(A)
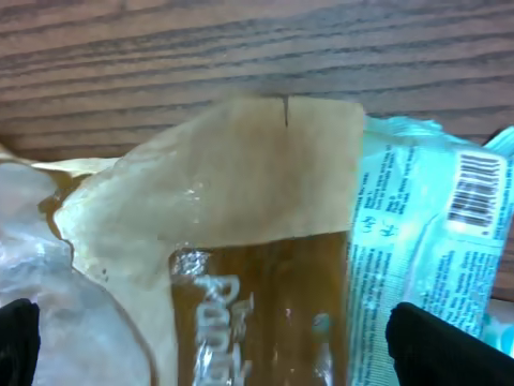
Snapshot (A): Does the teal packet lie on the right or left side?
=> right
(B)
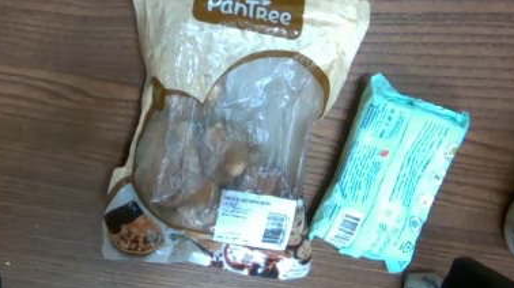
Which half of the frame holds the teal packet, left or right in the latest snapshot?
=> right
